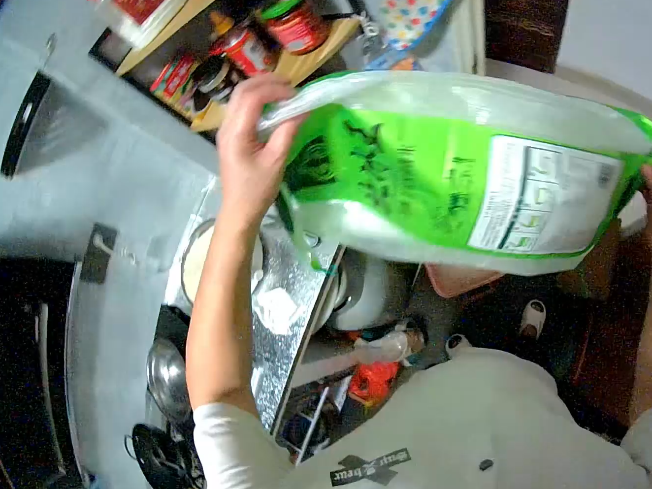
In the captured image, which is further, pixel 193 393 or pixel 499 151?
pixel 193 393

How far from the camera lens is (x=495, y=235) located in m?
0.311

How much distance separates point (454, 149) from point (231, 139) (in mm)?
210

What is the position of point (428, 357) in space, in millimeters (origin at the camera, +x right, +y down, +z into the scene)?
(467, 540, 1307)

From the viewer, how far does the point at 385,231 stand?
0.419 m

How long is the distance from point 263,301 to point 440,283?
69.9 cm

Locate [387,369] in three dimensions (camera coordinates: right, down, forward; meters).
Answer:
(0.247, 0.546, 1.223)

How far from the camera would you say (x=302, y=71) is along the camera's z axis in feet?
1.599

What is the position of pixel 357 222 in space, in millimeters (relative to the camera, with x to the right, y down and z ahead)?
(45, -31, 435)

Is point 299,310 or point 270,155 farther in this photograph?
point 299,310

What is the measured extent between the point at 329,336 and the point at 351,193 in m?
0.830

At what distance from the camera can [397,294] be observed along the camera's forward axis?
1151 mm

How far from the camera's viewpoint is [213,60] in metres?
0.452

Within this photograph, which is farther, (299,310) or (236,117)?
(299,310)

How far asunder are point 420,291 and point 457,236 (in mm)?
924

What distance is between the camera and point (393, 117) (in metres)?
0.258

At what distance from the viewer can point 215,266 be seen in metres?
0.299

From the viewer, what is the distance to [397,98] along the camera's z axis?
0.801 feet

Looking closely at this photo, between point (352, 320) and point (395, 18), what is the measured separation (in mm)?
904

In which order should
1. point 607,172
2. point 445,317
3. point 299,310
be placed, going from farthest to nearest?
point 445,317
point 299,310
point 607,172

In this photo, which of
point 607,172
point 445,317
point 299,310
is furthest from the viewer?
point 445,317

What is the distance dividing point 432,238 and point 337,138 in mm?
169

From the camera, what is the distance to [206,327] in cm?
29.7
